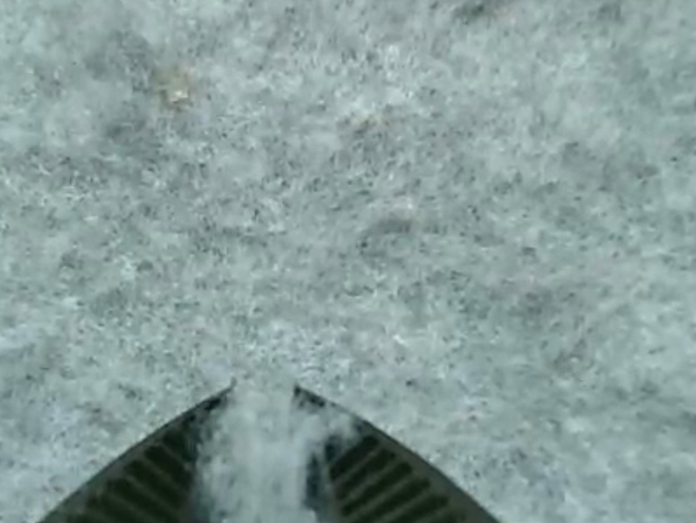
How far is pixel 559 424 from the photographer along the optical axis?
0.444ft

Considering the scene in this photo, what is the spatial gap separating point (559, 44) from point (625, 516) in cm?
8.2

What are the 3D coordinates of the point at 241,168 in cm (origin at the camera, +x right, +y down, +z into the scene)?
(-1.9, -1.7, 13.9)

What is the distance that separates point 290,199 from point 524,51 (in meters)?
0.049

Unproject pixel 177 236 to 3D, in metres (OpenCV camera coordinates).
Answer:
(-0.030, -0.004, 0.137)

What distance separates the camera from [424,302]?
0.137 m

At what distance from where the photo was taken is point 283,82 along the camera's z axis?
0.464ft

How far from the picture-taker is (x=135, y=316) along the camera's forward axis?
0.442 feet

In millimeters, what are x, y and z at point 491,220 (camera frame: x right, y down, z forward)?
(25, -7, 139)

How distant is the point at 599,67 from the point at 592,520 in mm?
78

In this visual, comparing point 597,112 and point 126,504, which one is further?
point 597,112

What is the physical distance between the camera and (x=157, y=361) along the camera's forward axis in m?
0.134

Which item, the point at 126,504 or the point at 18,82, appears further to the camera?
the point at 18,82

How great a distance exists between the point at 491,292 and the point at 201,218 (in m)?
0.052

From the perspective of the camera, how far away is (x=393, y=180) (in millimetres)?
140

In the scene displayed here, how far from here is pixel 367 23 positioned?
0.143 meters

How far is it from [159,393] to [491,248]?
63 millimetres

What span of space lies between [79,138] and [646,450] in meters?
0.111

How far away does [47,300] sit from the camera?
0.441ft

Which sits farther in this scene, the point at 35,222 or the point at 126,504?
the point at 35,222

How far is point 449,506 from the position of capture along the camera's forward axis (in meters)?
0.097
